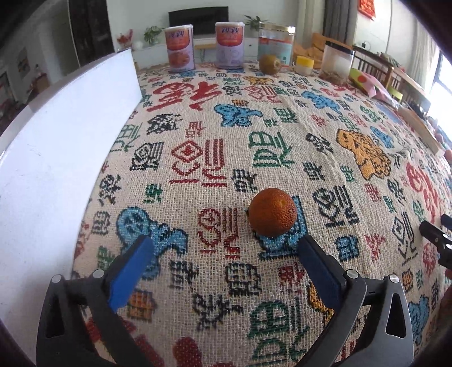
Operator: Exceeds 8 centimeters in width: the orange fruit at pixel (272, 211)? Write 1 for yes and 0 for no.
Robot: 0
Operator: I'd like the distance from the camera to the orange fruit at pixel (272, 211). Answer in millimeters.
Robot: Somewhere near 98 millimeters.
